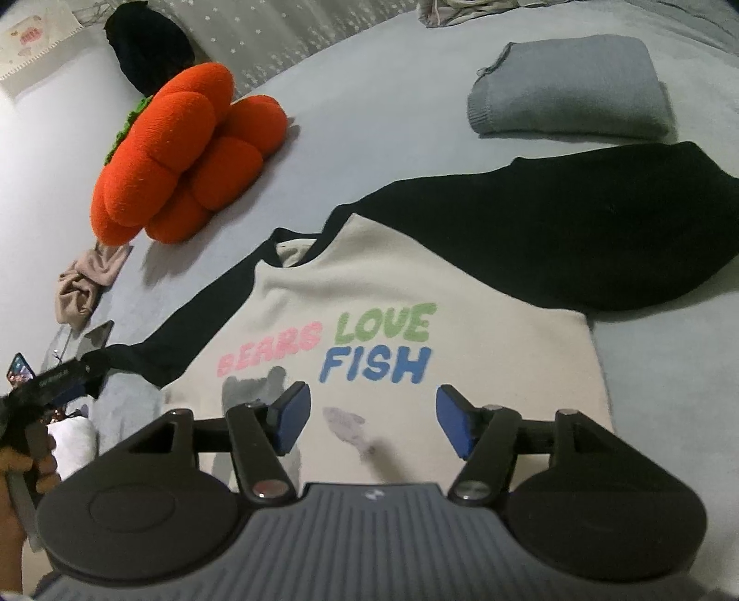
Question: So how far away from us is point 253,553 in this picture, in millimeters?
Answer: Roughly 41 millimeters.

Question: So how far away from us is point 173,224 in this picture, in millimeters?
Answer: Roughly 500 millimeters.

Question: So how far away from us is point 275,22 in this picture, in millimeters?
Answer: Roughly 1652 millimeters.

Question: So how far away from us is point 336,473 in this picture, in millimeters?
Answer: Roughly 188 millimeters.

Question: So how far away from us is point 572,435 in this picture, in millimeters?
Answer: Roughly 74 millimeters.

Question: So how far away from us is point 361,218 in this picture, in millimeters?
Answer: Roughly 259 millimeters.

